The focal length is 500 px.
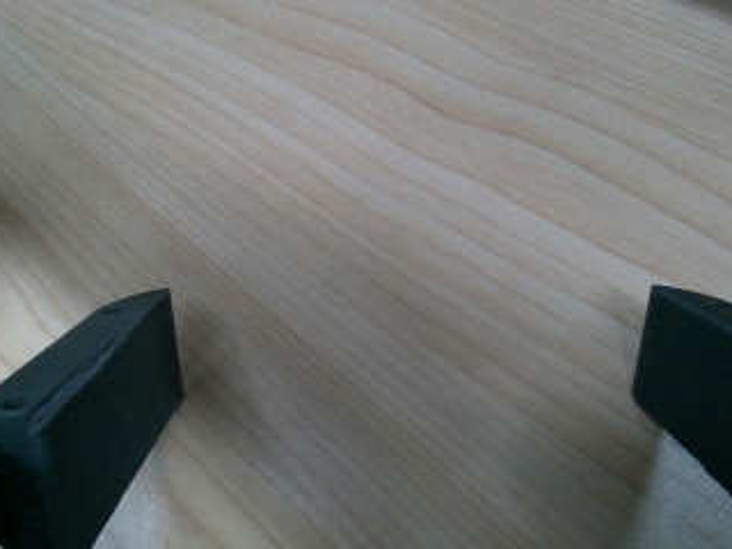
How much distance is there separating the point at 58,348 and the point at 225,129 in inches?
3.79

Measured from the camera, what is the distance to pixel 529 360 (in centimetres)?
11.6

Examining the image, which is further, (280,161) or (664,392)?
(280,161)

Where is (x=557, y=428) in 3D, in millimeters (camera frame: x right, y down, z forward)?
(42, 34, 109)

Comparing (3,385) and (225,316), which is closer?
(3,385)

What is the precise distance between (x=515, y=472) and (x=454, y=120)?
100mm

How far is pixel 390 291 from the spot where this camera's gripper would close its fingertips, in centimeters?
1.1

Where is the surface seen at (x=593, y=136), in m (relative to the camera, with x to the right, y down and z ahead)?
(0.068, -0.041, 0.149)

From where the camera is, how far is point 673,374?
84mm

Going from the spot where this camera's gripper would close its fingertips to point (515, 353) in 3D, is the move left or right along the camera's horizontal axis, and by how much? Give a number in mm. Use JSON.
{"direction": "right", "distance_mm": 27}

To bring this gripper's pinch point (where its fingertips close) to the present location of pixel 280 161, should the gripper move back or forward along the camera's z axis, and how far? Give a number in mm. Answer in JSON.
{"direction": "forward", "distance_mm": 30}

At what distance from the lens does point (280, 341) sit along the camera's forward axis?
117 millimetres

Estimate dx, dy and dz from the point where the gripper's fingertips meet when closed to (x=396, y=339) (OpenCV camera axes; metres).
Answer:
(0.000, 0.009, 0.005)

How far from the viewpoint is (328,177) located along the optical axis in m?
0.140

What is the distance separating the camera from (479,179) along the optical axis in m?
0.140

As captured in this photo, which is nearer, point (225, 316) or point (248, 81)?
point (225, 316)

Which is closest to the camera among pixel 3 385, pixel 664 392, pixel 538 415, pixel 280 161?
pixel 3 385

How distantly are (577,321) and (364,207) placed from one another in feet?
0.201

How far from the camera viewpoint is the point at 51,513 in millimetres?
57

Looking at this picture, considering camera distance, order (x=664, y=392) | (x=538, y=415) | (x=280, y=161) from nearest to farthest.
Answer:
(x=664, y=392)
(x=538, y=415)
(x=280, y=161)

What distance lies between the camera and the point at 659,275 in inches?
5.00

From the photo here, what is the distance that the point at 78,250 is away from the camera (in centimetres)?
12.8

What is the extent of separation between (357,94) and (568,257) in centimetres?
8.0

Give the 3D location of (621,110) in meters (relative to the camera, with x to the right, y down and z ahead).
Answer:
(0.079, -0.051, 0.154)

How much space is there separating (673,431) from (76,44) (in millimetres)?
199

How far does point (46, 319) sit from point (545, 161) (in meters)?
0.138

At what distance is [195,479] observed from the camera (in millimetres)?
103
